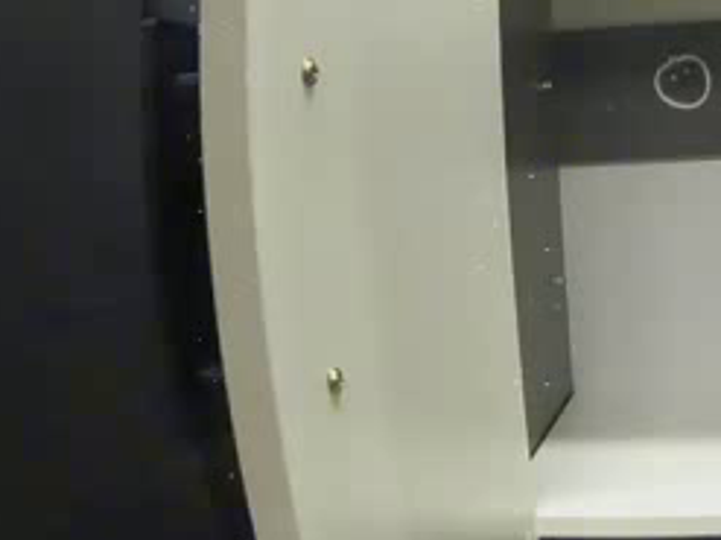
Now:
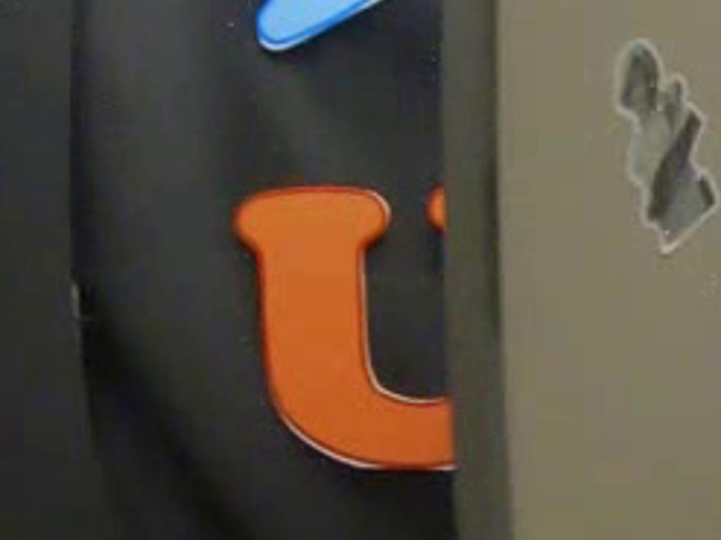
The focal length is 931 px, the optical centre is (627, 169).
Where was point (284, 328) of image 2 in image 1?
hidden
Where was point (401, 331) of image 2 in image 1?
hidden
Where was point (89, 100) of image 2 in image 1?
[152, 25]
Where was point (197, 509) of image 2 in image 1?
hidden
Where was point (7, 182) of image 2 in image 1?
[84, 94]
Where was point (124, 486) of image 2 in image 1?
[189, 362]
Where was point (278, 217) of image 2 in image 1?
hidden
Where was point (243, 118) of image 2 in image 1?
hidden
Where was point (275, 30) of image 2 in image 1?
out of view
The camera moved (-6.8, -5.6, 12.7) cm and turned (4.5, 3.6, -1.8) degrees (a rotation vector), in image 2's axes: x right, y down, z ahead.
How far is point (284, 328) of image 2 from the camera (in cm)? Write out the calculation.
Same point in image 1: hidden, so can't triangulate
Depth by eye ≈ 86.3 cm
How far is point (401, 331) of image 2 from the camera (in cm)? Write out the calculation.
Same point in image 1: hidden, so can't triangulate
Depth by eye ≈ 87.2 cm
